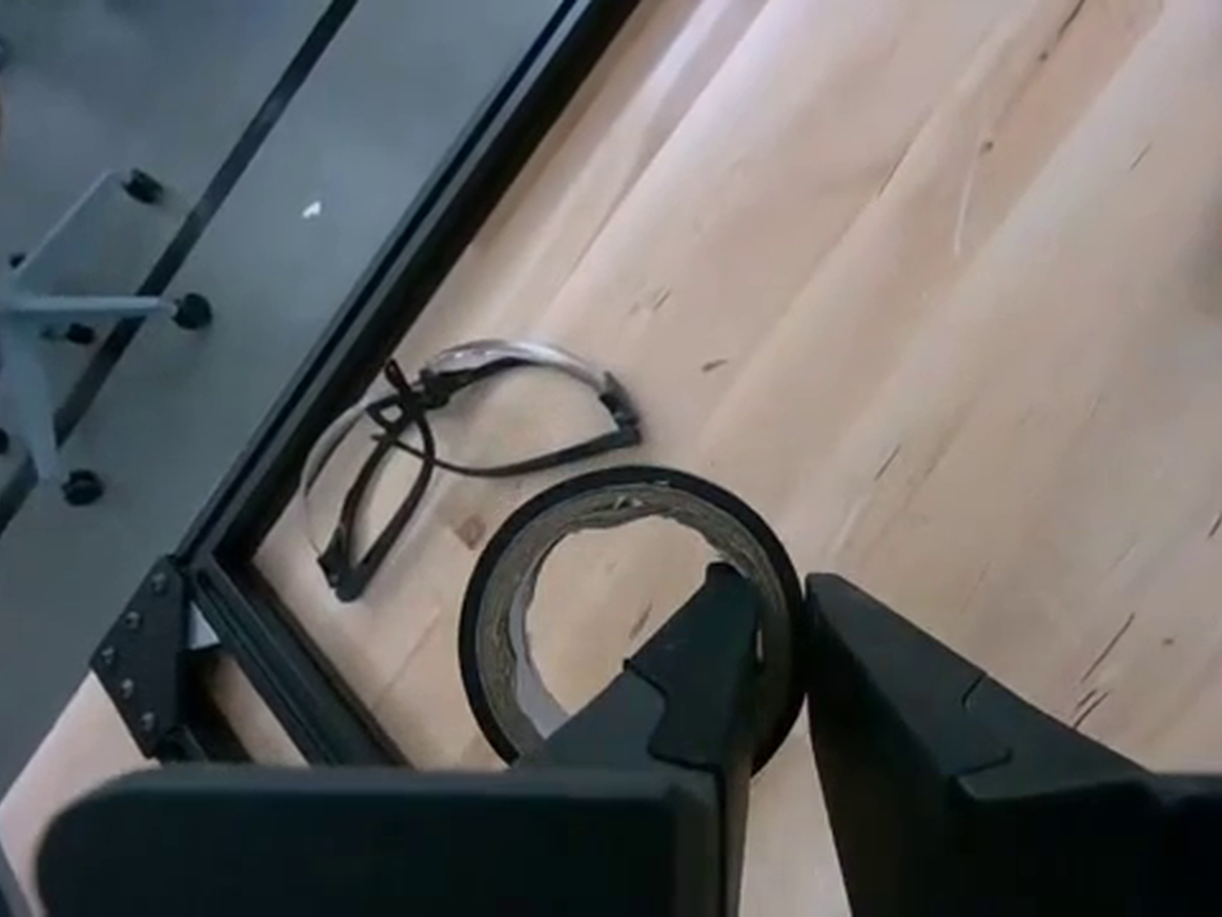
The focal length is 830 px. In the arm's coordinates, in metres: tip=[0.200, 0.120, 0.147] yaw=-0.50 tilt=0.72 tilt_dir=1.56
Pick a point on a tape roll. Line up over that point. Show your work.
Tape roll: pixel (614, 599)
Where the gripper would land: (930, 656)
Gap right in the image: about -0.107 m
Gap up in the image: about 0.021 m
Image right, in the arm's axes = (cos(yaw), sin(yaw)) = (cos(-0.50), sin(-0.50)) = (0.878, -0.479)
Image up, in the arm's axes = (-sin(yaw), cos(yaw)) = (0.479, 0.878)
Move = gap right * image right + gap up * image up = -0.107 * (0.878, -0.479) + 0.021 * (0.479, 0.878) = (-0.084, 0.070) m
New position = tip + move = (0.200, 0.120) + (-0.084, 0.070) = (0.116, 0.190) m
Distance to move = sqrt((-0.084)^2 + 0.070^2) = 0.109 m
Already lined up (within 0.02 m)? 0.109 >= 0.02, so no
